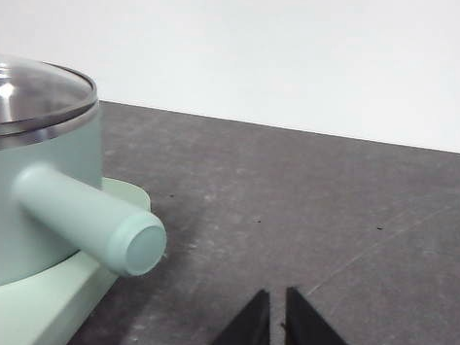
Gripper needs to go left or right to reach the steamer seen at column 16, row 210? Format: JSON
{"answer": "left"}
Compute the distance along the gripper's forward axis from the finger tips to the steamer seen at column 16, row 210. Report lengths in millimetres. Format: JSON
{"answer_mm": 109}
